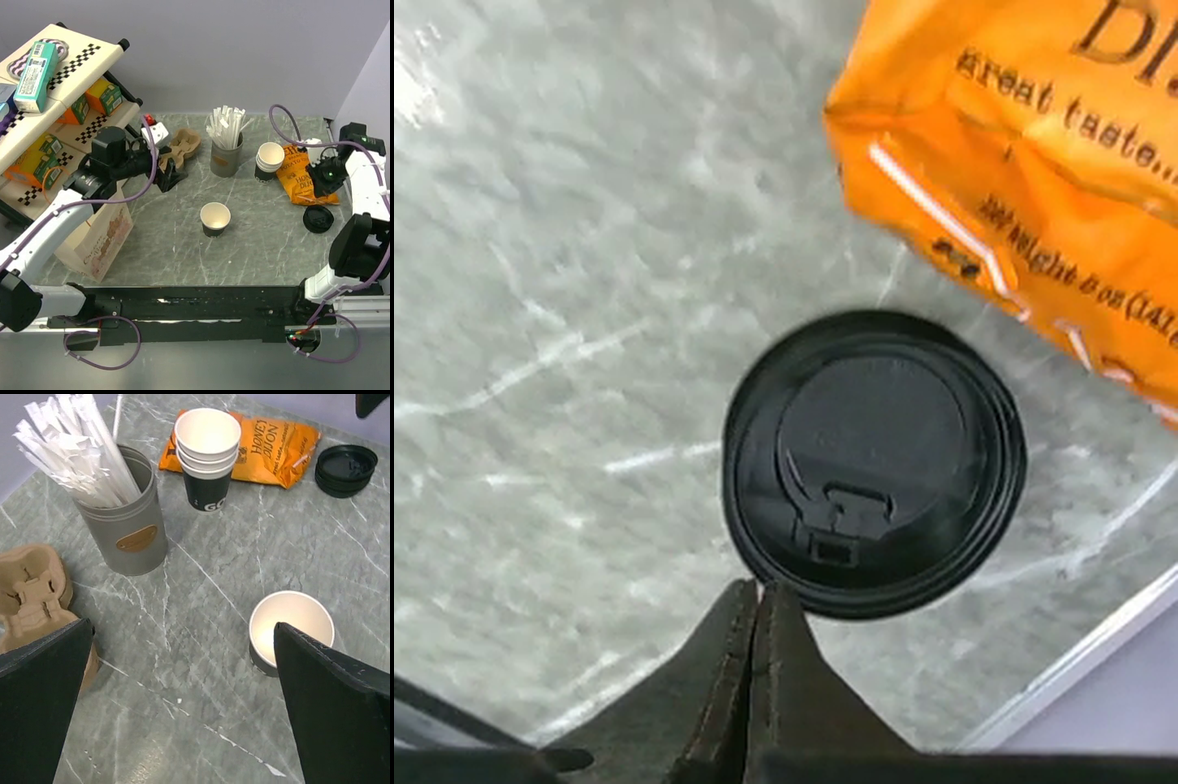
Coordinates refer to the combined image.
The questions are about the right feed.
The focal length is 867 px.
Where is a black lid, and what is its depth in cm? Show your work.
Pixel: (874, 463)
Edges: (874, 311), (874, 618)
Apparent size = 618 - 311 = 307 px
True size ~ 9.7 cm
Depth = focal length * true size / apparent size = 867 * 9.7 / 307 = 27.4 cm
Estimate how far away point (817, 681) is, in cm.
9.8
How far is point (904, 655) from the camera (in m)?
0.350
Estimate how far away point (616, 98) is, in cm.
24.6
